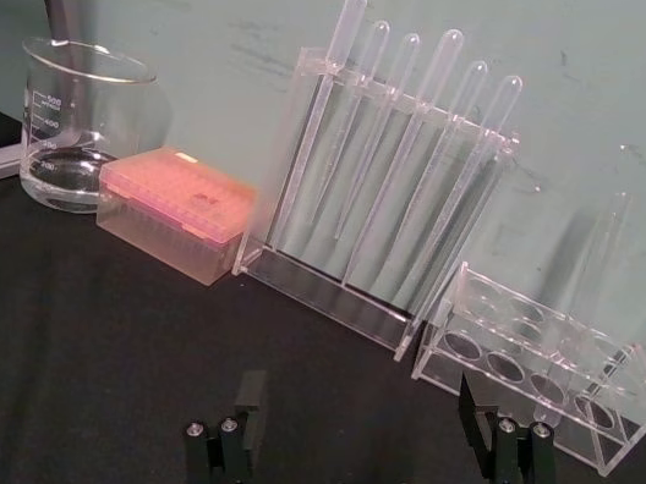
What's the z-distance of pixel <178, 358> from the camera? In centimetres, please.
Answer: 30.7 centimetres
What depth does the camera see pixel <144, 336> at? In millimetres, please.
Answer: 314 millimetres
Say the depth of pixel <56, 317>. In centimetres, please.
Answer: 30.4 centimetres
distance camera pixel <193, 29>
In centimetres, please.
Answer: 40.9 centimetres
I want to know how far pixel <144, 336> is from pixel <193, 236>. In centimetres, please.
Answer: 8.3 centimetres
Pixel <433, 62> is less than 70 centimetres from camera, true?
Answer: yep
